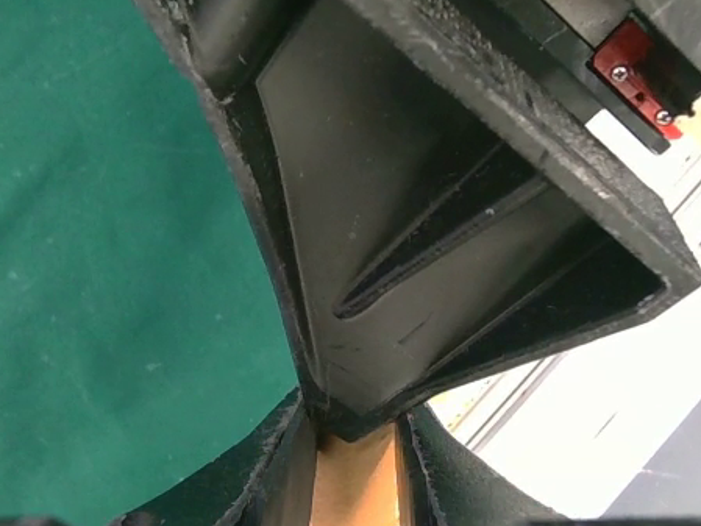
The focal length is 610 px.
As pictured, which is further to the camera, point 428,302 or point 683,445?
point 683,445

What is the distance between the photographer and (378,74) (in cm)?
8.0

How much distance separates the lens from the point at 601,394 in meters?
0.333

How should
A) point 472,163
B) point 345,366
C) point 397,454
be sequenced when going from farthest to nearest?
point 397,454, point 345,366, point 472,163

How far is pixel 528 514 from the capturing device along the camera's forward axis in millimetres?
70

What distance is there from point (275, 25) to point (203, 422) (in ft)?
0.730

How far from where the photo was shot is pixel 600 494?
34.5 cm

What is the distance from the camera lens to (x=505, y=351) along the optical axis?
94 millimetres

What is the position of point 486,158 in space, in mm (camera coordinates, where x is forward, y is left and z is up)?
(84, -19, 14)

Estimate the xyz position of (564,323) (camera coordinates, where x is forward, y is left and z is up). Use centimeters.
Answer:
(8.5, -3.1, -0.9)

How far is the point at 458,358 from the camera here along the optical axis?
0.342 ft

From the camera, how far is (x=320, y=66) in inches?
3.20

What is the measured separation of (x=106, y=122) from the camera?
9.26 inches

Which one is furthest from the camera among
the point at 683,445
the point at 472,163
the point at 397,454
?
the point at 683,445

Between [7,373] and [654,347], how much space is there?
1.062 ft

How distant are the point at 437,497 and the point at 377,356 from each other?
3.6 centimetres

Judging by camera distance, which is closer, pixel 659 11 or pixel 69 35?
pixel 659 11

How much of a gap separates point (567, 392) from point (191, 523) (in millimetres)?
295

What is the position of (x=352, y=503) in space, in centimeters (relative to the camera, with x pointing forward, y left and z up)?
(14.6, 0.0, -5.9)

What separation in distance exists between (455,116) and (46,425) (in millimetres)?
230

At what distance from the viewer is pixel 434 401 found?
305 mm

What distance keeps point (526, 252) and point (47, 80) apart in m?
0.203
